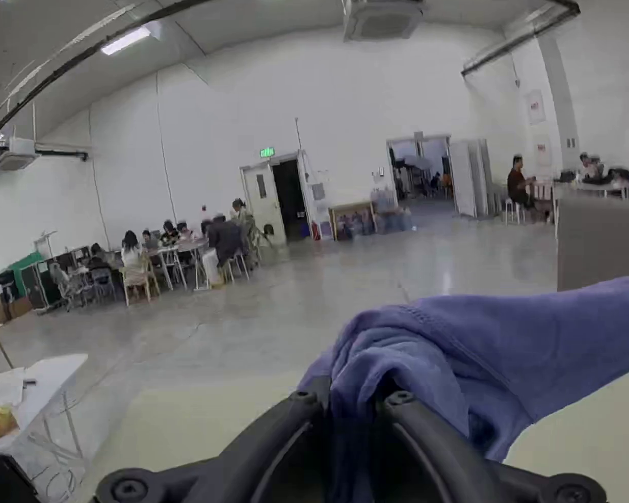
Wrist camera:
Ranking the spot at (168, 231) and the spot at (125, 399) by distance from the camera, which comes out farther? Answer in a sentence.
The spot at (168, 231) is deeper.

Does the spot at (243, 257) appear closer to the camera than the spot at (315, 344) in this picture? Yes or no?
No.

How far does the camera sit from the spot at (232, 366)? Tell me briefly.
Looks like 2.15m.

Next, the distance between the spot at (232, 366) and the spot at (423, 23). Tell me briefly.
Straight line: 8.59m.

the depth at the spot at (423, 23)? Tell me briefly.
Estimated at 5.77m.

